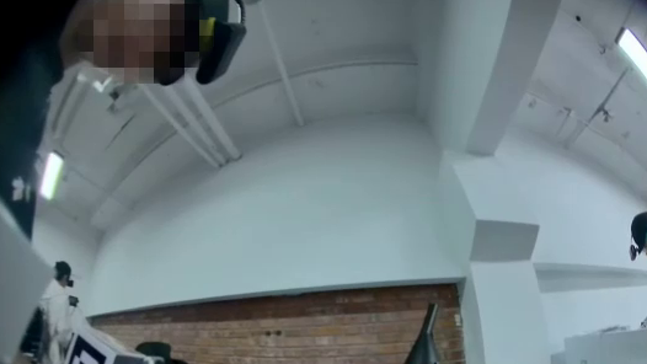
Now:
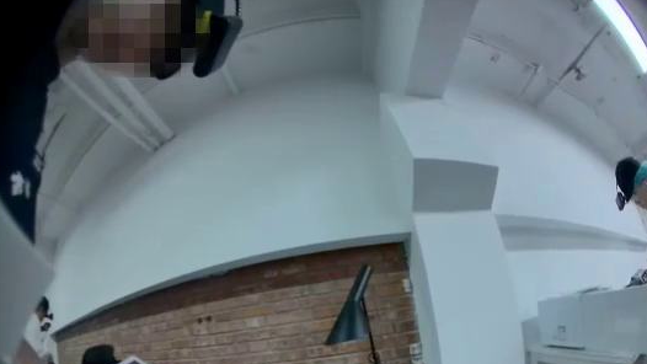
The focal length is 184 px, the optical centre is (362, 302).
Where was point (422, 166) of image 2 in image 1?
[482, 226]
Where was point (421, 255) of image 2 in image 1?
[475, 297]
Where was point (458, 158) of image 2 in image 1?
[509, 218]
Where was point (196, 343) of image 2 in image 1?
[261, 353]
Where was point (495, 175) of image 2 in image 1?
[536, 231]
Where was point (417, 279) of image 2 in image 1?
[468, 316]
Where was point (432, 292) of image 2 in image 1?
[483, 328]
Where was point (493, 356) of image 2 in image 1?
out of view
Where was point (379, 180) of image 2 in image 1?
[441, 229]
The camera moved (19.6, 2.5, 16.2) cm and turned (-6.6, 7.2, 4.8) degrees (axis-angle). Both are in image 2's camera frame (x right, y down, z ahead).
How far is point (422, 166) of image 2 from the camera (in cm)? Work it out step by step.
In image 1: (482, 226)
Lens distortion: too large to triangulate
Estimated depth: about 56.4 cm
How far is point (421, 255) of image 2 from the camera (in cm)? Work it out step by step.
In image 1: (475, 297)
Lens distortion: too large to triangulate
Estimated depth: about 69.0 cm
